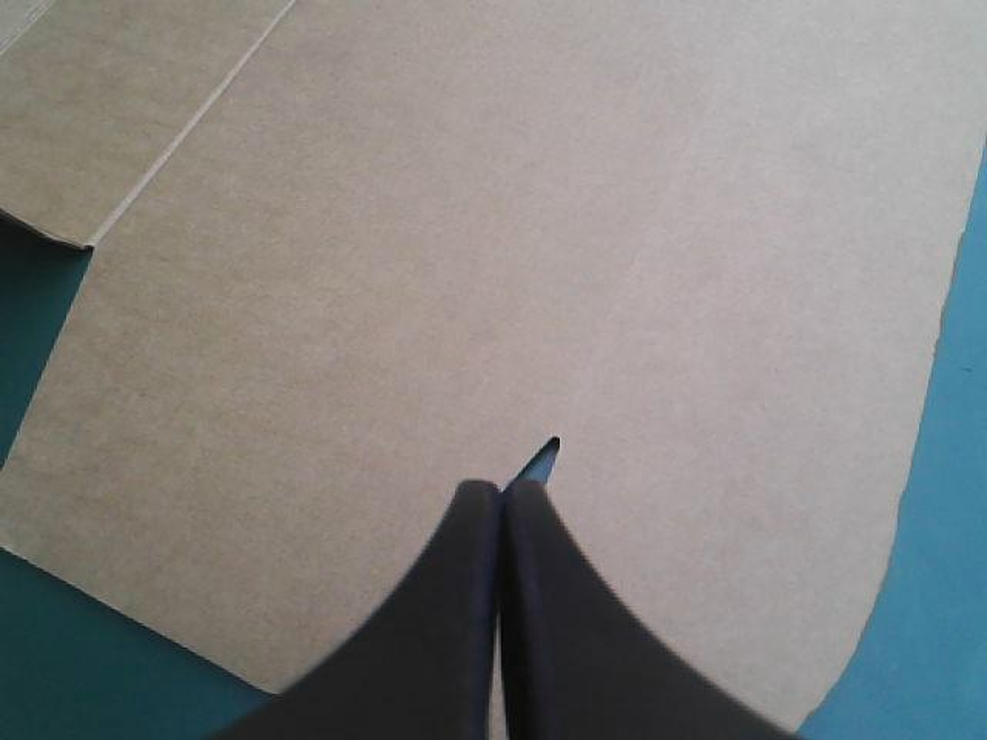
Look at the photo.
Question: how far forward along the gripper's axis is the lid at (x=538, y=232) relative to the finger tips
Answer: Around 16.3 cm

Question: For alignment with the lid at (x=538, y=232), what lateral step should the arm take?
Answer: Right 1.5 cm

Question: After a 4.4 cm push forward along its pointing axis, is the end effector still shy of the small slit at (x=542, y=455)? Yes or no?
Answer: Yes

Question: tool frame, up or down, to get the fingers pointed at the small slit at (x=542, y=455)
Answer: Down

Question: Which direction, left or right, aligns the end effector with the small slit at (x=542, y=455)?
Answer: Right

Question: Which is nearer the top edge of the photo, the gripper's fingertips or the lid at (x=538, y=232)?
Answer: The lid at (x=538, y=232)

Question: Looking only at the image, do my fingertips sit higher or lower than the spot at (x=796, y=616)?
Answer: Higher

